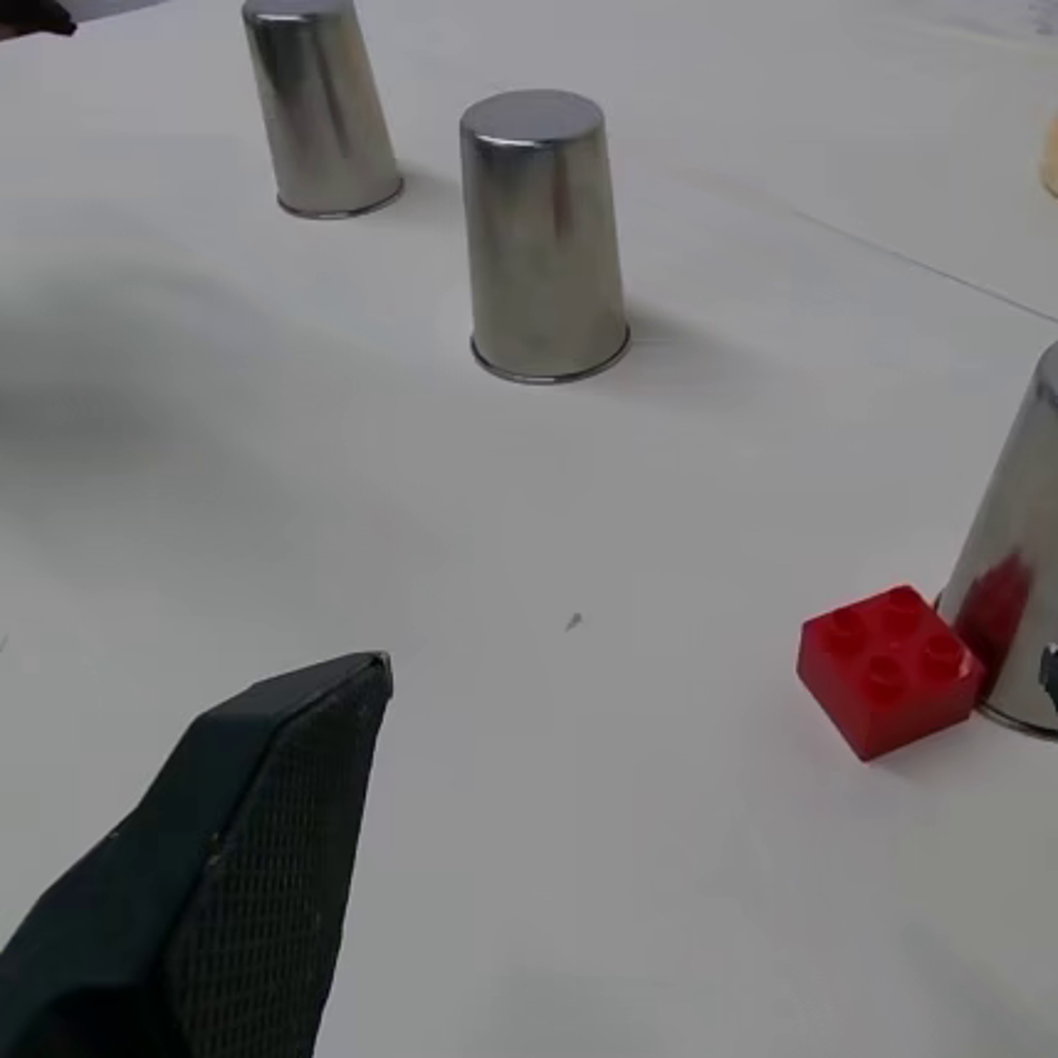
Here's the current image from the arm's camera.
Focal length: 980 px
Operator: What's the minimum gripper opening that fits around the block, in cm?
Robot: 3.5
